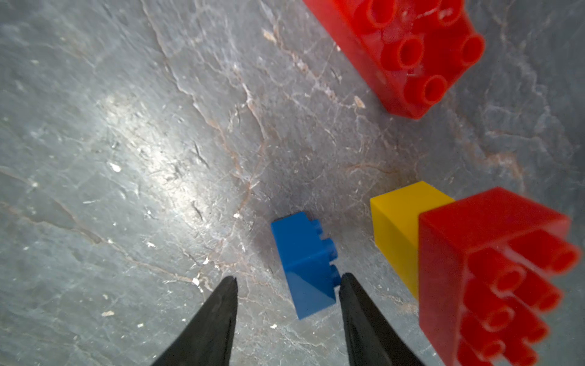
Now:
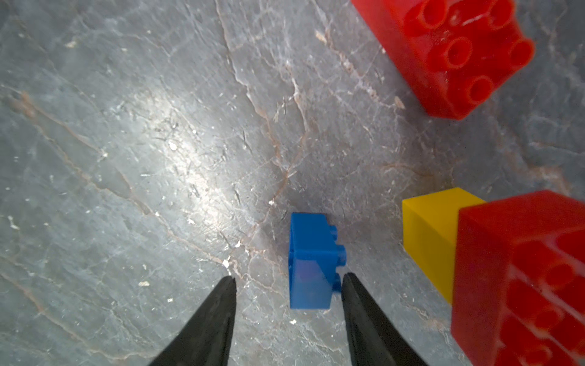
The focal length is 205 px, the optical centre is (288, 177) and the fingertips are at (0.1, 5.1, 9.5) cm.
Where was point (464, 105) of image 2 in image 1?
[420, 105]
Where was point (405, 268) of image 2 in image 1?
[378, 261]
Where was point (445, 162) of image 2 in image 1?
[409, 158]
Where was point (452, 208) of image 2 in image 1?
[413, 211]
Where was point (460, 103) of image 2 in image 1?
[416, 103]
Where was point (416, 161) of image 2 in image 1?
[381, 160]
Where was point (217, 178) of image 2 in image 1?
[173, 197]
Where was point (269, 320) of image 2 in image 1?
[249, 328]
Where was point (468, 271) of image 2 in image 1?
[430, 272]
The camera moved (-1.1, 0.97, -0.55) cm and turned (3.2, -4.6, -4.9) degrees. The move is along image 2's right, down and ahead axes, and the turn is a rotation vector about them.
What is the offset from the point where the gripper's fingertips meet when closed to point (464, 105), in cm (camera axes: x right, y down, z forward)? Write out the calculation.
Match in image 1: (420, 105)
Lens distortion: small
Without the rotation = (420, 105) rotated by (-3.2, 4.6, 4.9) degrees = (448, 126)
Shift in y = 126 − 105 = 21 px
Pixels from centre = 126 − 177 = -51 px
Depth = (focal length × move down − pixels from centre × move ahead) ÷ shift = (205 × 0.97 − (-51) × (-0.55)) ÷ 21 = (198.85 − 28.05) ÷ 21 = 170.8 ÷ 21 = 8.1 cm
Right of the camera ≈ 7.0 cm
Down from the camera ≈ -2.7 cm
From the fingertips = (right, down, depth) − fingertips = (7.0, -2.7, 8.1) − (0.1, 5.1, 9.5) = (6.9, -7.8, -1.4) cm
Would the fingertips close on that exact spot? no
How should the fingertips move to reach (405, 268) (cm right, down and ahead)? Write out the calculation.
Match in image 1: (378, 261)
Lens distortion: small
Without the rotation = (378, 261) rotated by (-3.2, 4.6, 4.9) degrees = (392, 287)
Shift in y = 287 − 268 = 19 px
Pixels from centre = 287 − 177 = 110 px
Depth = (focal length × move down − pixels from centre × move ahead) ÷ shift = (205 × 0.97 − 110 × (-0.55)) ÷ 19 = (198.85 − (-60.5)) ÷ 19 = 259.35 ÷ 19 = 13.7 cm
Right of the camera ≈ 7.9 cm
Down from the camera ≈ 5.7 cm
From the fingertips = (right, down, depth) − fingertips = (7.9, 5.7, 13.7) − (0.1, 5.1, 9.5) = (7.8, 0.6, 4.2) cm
Would the fingertips close on that exact spot? no
